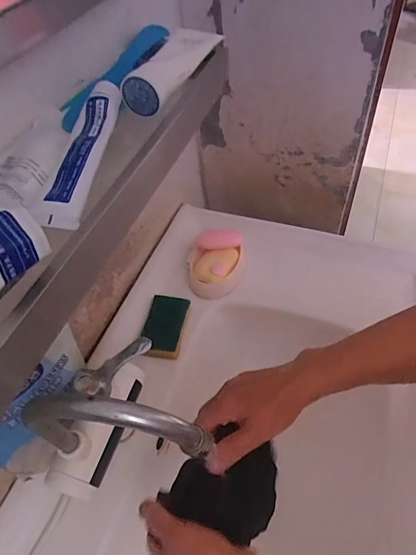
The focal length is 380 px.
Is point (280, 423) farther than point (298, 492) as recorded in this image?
No

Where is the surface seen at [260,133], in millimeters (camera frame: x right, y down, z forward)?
(92, -251, 654)

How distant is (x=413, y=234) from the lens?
1.665m

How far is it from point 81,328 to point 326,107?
48.8 centimetres

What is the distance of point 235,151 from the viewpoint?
70.8 centimetres

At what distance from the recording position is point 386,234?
168.3cm

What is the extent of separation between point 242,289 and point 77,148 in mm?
378

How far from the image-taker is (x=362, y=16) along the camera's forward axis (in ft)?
1.520

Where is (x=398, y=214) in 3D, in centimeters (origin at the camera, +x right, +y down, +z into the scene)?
(88.9, -29.6, 174.4)

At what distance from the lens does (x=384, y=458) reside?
2.119 feet

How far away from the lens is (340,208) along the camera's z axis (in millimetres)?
724

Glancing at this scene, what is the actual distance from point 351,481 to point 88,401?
21.64 inches

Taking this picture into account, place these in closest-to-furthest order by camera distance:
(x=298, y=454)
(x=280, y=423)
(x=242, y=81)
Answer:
(x=280, y=423) < (x=242, y=81) < (x=298, y=454)

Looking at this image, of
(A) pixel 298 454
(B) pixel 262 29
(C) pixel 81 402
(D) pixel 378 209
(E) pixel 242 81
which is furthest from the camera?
(D) pixel 378 209

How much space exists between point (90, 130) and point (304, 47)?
0.357 metres

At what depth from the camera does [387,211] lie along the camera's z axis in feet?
5.753

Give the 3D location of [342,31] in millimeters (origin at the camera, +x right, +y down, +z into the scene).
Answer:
(176, -323, 483)

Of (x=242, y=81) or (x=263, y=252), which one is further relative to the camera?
(x=263, y=252)

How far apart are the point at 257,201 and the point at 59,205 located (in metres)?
0.542

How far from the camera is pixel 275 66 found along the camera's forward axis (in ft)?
1.830

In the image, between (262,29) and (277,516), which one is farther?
(277,516)

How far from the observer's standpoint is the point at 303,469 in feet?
2.160

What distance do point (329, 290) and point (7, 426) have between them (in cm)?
49.1
